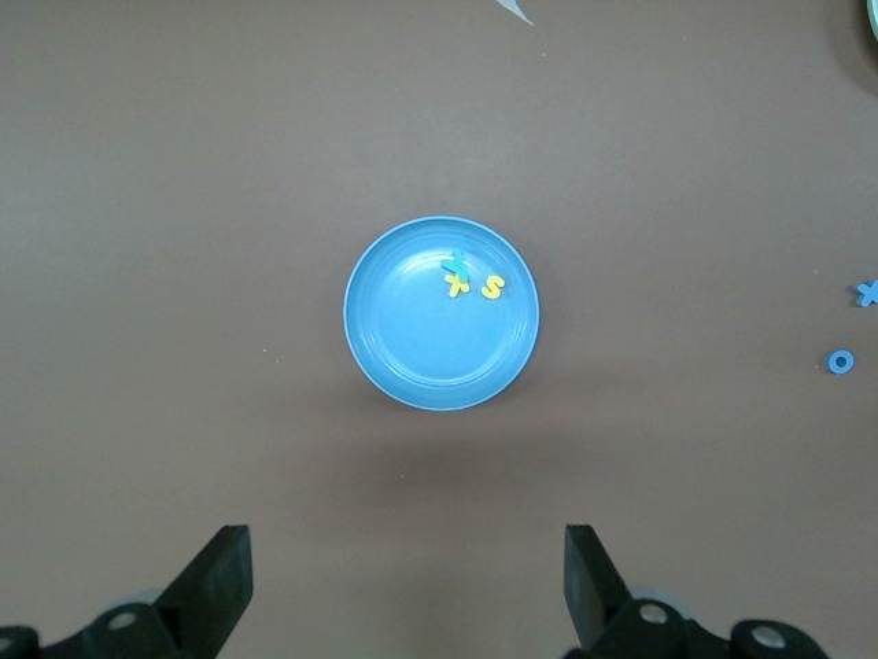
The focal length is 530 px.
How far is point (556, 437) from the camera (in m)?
0.57
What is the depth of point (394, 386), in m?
0.56
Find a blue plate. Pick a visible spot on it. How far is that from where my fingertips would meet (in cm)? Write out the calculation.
Where the fingertips would meet: pixel (409, 536), depth ~ 16.4 cm
Blue plate: pixel (436, 343), depth ~ 55.8 cm
Forward = object depth - fingertip depth = 55.8 - 16.4 = 39.4 cm
Right of the fingertips ~ 0.4 cm
Down from the fingertips ~ -5.4 cm
Straight-line distance = sqrt(forward**2 + right**2 + down**2) = sqrt(39.4**2 + 0.4**2 + (-5.4)**2) = 39.8 cm
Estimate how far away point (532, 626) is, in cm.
60.7
